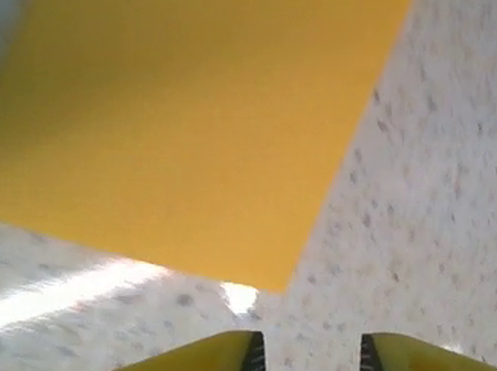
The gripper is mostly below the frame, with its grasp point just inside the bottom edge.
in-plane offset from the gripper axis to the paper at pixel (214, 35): 2.5 cm to the left / 2.9 cm up
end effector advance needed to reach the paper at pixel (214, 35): 7.7 cm
